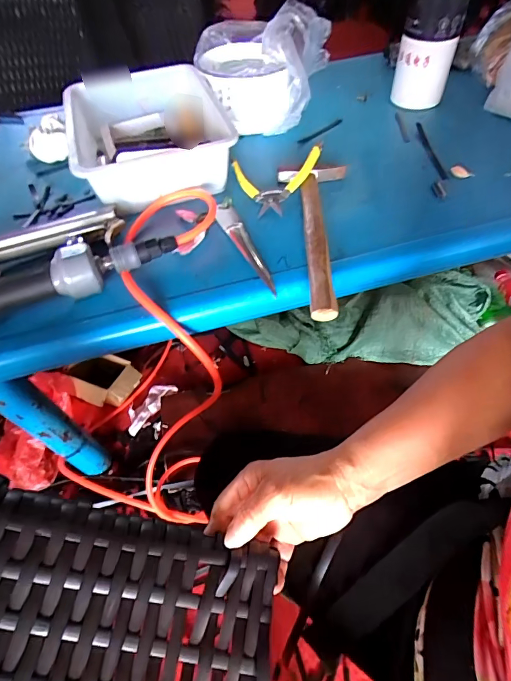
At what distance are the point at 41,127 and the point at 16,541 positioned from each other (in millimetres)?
607

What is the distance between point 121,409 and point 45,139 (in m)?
0.570

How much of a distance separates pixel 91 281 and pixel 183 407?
521 mm

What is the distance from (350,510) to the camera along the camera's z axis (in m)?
0.301

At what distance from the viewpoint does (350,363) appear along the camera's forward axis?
36.69 inches

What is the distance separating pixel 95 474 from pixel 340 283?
0.646 m

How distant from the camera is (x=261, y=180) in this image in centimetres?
60.6

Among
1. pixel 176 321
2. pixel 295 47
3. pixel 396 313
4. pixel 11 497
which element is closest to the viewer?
pixel 11 497

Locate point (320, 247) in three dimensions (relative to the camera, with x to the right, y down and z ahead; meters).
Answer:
(0.074, -0.104, 0.436)

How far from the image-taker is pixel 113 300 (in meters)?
0.421

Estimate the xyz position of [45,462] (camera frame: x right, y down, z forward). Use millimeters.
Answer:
(-435, 254, 805)

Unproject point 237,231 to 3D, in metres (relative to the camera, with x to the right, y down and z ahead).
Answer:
(-0.022, -0.135, 0.481)

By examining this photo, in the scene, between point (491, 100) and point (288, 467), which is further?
point (491, 100)

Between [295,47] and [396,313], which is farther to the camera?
[396,313]

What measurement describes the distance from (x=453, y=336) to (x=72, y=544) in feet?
2.735

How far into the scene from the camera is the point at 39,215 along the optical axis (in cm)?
53.2

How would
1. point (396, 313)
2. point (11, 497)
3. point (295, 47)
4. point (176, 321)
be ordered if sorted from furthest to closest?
point (396, 313)
point (295, 47)
point (176, 321)
point (11, 497)

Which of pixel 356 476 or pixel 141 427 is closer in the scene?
pixel 356 476

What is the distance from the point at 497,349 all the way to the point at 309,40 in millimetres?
567

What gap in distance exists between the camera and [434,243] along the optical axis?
45.5 centimetres

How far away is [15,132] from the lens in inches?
27.47

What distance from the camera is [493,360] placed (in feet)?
0.998

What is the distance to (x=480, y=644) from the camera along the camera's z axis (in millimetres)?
247
